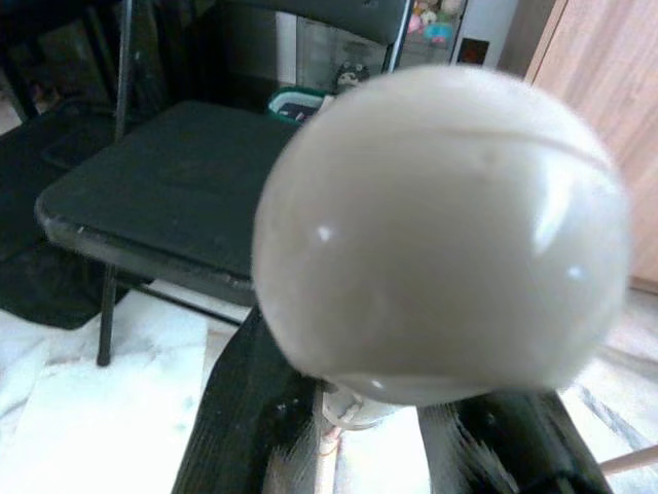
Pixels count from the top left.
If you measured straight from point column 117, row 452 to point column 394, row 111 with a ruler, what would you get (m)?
~0.860 meters
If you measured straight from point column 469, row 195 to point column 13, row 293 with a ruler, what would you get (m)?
~0.978 meters
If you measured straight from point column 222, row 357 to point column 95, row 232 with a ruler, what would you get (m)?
~0.522 meters
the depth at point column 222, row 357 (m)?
~0.070 meters
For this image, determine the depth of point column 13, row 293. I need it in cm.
~80.1 centimeters
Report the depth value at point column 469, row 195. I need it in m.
~0.063 meters
